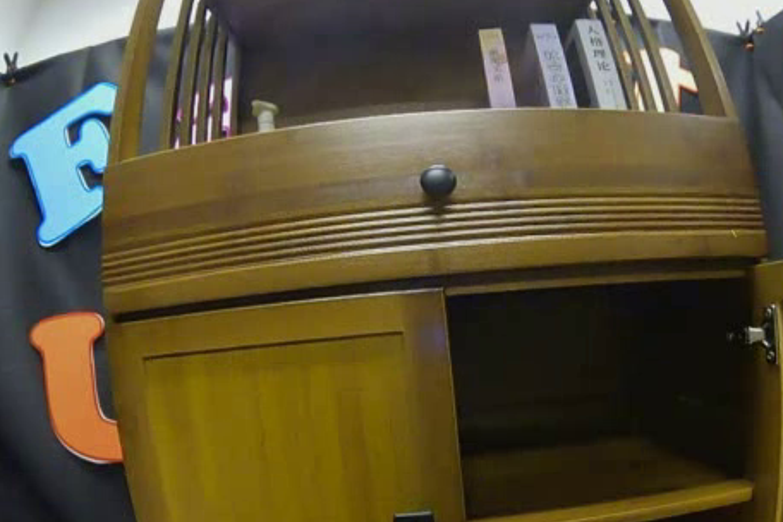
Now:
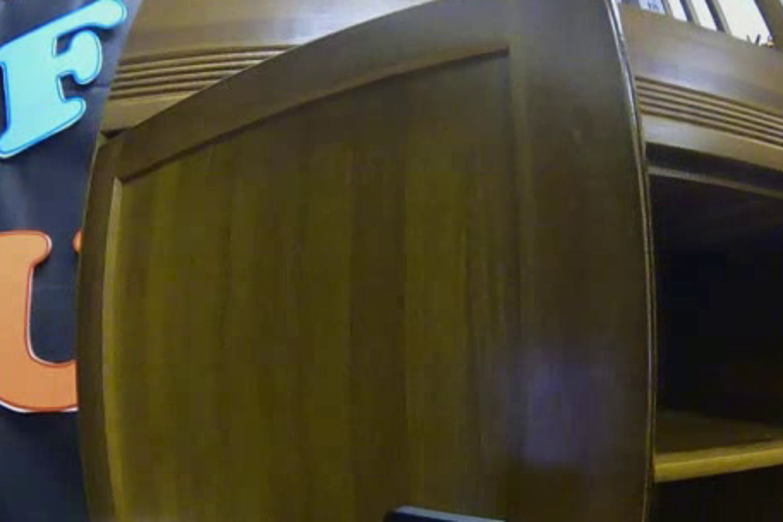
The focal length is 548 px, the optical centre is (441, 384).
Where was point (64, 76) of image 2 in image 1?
[82, 166]
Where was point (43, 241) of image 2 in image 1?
[97, 320]
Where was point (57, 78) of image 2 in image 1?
[77, 168]
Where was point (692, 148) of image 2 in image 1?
[558, 261]
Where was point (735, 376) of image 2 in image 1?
[680, 415]
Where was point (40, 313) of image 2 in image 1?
[103, 381]
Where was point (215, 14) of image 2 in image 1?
[163, 203]
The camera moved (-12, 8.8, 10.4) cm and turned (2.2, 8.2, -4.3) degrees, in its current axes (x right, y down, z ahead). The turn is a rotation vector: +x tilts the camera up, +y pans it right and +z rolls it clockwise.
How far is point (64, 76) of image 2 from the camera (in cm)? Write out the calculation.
Same point in image 1: (82, 166)
Lens distortion: too large to triangulate
Estimated depth ≈ 57.6 cm
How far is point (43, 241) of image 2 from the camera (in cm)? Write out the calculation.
Same point in image 1: (97, 320)
Lens distortion: too large to triangulate
Estimated depth ≈ 59.8 cm
